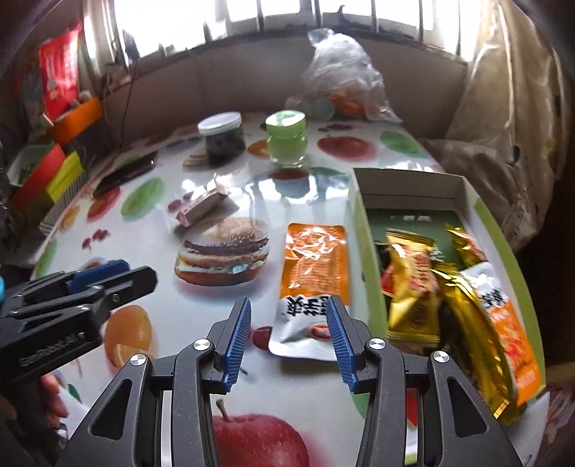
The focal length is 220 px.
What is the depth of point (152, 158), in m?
0.353
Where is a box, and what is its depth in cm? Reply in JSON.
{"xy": [374, 188], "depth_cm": 21.7}
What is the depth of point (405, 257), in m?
0.126
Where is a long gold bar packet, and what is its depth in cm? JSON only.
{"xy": [414, 320], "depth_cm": 10.6}
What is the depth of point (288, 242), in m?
0.194
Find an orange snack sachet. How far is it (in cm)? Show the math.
Pixel: (316, 271)
Edges: (280, 285), (348, 297)
Size in pixels = √((348 − 280)² + (297 − 285)²) = 69 px
True size ≈ 5.2 cm
Depth = focal length × true size ÷ size in pixels = 220 × 5.2 ÷ 69 = 16.6 cm
